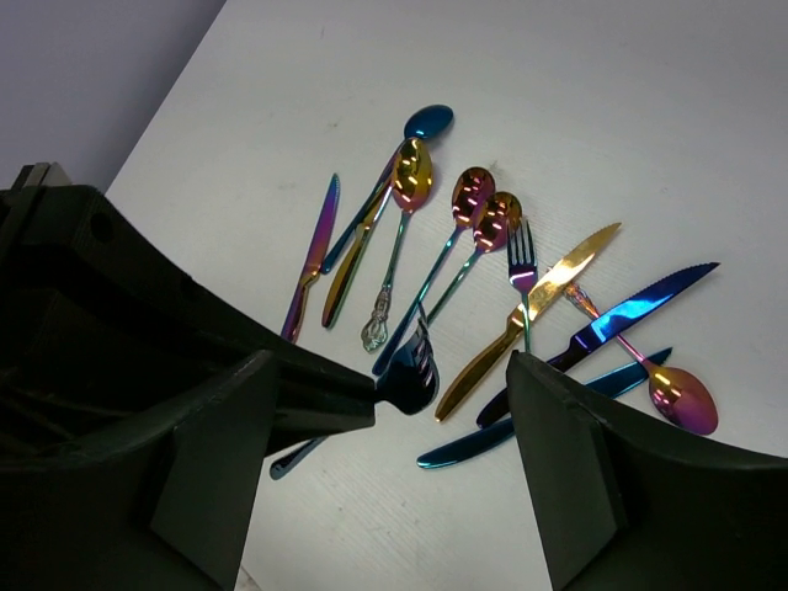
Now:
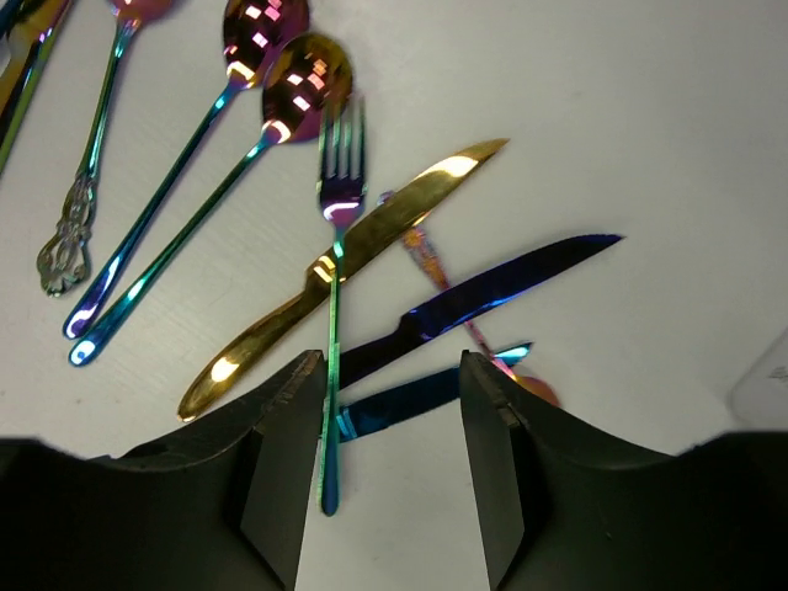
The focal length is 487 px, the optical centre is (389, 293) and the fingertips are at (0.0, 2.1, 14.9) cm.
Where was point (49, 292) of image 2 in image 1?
[367, 350]
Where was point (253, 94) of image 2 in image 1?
[469, 230]
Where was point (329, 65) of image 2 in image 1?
[506, 203]
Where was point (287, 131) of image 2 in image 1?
[490, 243]
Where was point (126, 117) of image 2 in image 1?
[406, 255]
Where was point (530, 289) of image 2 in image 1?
[656, 310]
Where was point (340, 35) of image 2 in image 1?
[512, 191]
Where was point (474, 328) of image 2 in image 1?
[625, 341]
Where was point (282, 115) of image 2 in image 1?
[486, 236]
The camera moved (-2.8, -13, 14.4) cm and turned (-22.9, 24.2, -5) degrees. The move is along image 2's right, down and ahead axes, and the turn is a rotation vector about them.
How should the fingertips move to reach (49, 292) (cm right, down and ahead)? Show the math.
In image 1: (367, 350)
Lens distortion: small
With the camera's turn undone = (367, 350) rotated by (22.9, -24.2, 5) degrees = (139, 130)
Disparity in y = 130 − 292 = -162 px
Pixels from centre = 130 − 293 = -163 px
Depth = (focal length × move down − pixels from centre × move ahead) ÷ disparity = (487 × (-13) − (-163) × 14.4) ÷ (-162) = (-6331 − (-2347.2)) ÷ (-162) = -3983.8 ÷ (-162) = 24.6 cm
Right of the camera ≈ -17.4 cm
Down from the camera ≈ -0.1 cm
Offset = (right, down, depth) − fingertips = (-17.4, -0.1, 24.6) − (0.0, 2.1, 14.9) = (-17.4, -2.2, 9.7) cm
Would the fingertips close on that exact spot? no
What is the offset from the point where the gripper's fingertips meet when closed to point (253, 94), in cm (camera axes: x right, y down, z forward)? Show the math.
In image 1: (469, 230)
Lens distortion: small
With the camera's turn undone = (469, 230) rotated by (22.9, -24.2, 5) degrees = (269, 1)
Disparity in y = 1 − 94 = -93 px
Pixels from centre = 1 − 293 = -292 px
Depth = (focal length × move down − pixels from centre × move ahead) ÷ disparity = (487 × (-13) − (-292) × 14.4) ÷ (-93) = (-6331 − (-4204.8)) ÷ (-93) = -2126.2 ÷ (-93) = 22.9 cm
Right of the camera ≈ -6.5 cm
Down from the camera ≈ -9.5 cm
Offset = (right, down, depth) − fingertips = (-6.5, -9.5, 22.9) − (0.0, 2.1, 14.9) = (-6.5, -11.6, 8.0) cm
Would the fingertips close on that exact spot? no
